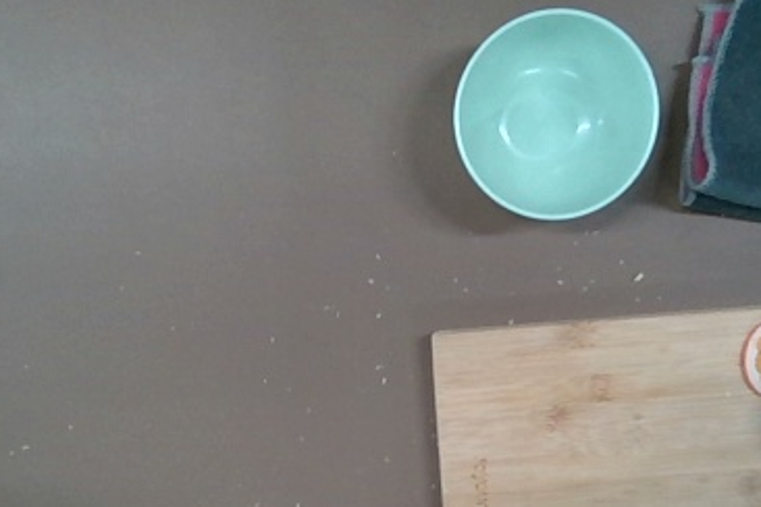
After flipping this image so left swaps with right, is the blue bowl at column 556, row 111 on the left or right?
left
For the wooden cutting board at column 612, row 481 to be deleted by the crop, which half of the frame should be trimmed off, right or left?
right
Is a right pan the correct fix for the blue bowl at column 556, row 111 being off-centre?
yes
